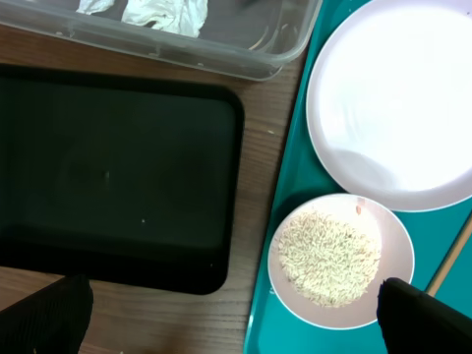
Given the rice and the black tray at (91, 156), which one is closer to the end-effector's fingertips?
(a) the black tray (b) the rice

(b)

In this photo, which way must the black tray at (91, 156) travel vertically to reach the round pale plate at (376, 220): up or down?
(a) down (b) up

(a)

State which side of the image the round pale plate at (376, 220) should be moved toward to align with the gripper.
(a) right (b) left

(b)

